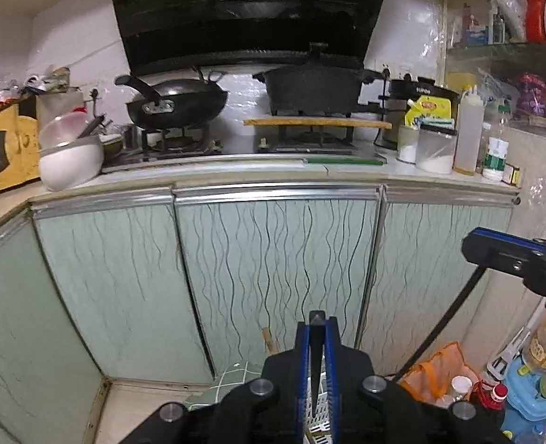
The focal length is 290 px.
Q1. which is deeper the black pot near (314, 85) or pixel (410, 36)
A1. pixel (410, 36)

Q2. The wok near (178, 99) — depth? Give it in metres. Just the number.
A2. 0.679

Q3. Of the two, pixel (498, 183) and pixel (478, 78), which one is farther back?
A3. pixel (478, 78)

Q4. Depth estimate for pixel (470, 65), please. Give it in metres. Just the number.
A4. 0.785

